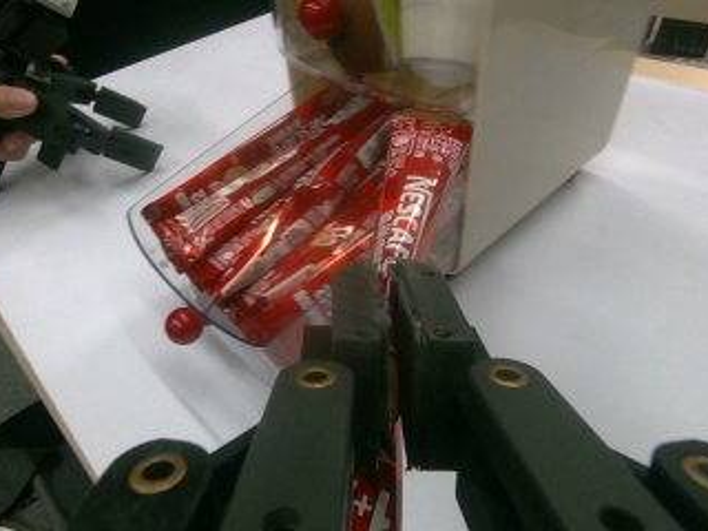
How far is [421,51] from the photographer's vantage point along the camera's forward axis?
0.185 m

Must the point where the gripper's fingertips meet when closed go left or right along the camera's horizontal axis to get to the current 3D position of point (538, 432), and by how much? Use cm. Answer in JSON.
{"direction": "right", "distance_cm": 1.8}

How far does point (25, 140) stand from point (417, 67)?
30.1 centimetres

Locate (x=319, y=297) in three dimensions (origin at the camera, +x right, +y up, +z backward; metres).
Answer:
(-0.013, -0.012, -0.186)

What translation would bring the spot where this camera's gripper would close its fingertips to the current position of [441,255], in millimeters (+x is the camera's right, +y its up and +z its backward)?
(36, 11, -117)

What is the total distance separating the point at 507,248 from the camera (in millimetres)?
281

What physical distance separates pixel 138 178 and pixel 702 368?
37.2cm

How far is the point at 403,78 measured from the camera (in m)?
0.199

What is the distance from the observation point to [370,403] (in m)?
0.079

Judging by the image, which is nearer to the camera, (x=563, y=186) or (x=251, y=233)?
(x=251, y=233)

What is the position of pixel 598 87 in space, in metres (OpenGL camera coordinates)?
(0.129, 0.094, -0.257)

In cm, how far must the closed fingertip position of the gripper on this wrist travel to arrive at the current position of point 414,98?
11.8

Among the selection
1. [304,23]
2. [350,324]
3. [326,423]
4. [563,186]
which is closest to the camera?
[326,423]

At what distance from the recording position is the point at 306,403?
65mm

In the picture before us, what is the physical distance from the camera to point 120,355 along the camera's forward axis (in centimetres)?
24.6

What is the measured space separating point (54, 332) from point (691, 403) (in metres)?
0.314

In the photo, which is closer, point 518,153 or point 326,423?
point 326,423

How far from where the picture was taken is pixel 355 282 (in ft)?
0.332

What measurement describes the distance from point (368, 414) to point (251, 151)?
0.664 feet

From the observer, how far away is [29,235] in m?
0.324

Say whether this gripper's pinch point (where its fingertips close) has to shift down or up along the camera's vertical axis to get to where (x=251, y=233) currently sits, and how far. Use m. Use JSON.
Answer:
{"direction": "up", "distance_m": 0.022}

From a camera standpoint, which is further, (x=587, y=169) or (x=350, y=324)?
(x=587, y=169)

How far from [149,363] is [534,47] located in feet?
0.746

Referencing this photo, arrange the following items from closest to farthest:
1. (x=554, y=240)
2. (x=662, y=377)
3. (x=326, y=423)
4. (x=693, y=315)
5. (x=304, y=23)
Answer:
(x=326, y=423), (x=304, y=23), (x=662, y=377), (x=693, y=315), (x=554, y=240)

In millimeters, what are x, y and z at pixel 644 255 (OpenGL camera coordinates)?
(161, 6, -271)

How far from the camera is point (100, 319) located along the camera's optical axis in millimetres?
265

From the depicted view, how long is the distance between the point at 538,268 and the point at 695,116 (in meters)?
0.221
